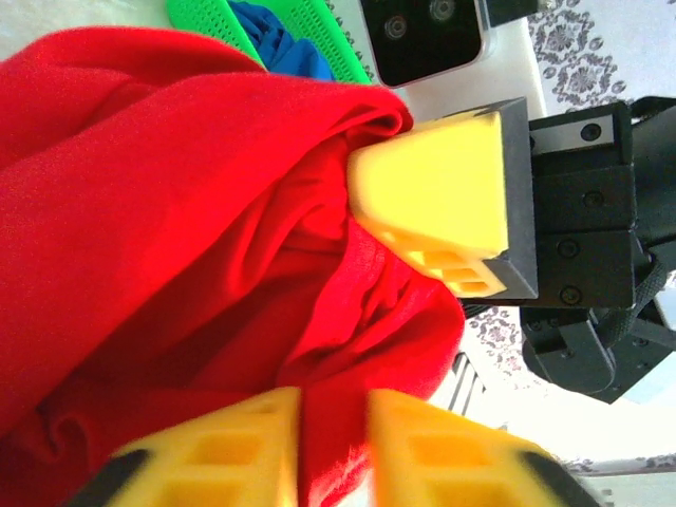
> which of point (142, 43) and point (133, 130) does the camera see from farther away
Looks like point (142, 43).
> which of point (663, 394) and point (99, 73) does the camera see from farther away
Looks like point (663, 394).
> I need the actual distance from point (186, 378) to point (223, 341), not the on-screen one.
Around 0.4 inches, point to point.
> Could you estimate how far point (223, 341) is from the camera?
3.6 inches, roughly.
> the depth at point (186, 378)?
Roughly 3.5 inches from the viewpoint.
